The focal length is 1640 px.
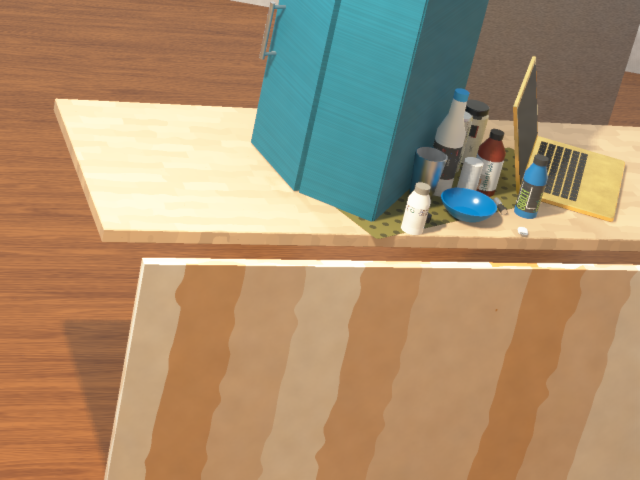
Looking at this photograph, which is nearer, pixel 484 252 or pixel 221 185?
pixel 221 185

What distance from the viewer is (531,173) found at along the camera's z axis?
3413 millimetres

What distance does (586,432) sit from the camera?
3268mm

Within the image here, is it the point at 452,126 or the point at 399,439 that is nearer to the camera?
the point at 399,439

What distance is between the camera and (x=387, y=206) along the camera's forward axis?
3357 millimetres

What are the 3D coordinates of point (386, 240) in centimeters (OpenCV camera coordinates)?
(13.2, 0.1, 327.4)

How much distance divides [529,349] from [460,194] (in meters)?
0.462

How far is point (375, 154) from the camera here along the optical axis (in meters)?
3.240

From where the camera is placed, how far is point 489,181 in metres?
3.485

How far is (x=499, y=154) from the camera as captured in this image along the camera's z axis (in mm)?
3459

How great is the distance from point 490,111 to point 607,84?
1.319 ft

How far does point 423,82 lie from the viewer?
10.680ft

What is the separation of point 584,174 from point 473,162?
0.359 metres

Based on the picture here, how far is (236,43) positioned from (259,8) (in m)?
0.416

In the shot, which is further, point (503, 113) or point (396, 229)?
point (503, 113)

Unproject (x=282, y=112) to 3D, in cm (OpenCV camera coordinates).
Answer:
(-7.7, -26.1, 336.3)

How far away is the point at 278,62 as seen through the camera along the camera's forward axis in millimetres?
3364
